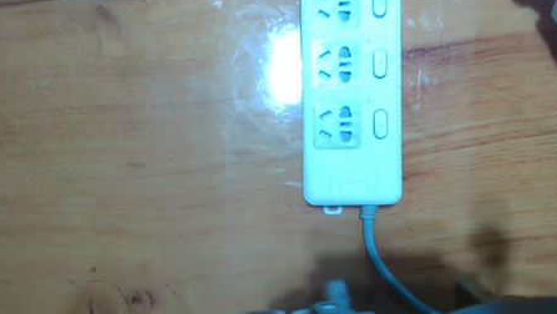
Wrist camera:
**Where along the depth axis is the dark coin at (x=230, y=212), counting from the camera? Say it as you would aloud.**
Not in view.

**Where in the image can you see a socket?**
(x=352, y=72)

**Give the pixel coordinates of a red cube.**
Not in the image.

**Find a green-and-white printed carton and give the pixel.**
Green-and-white printed carton not found.

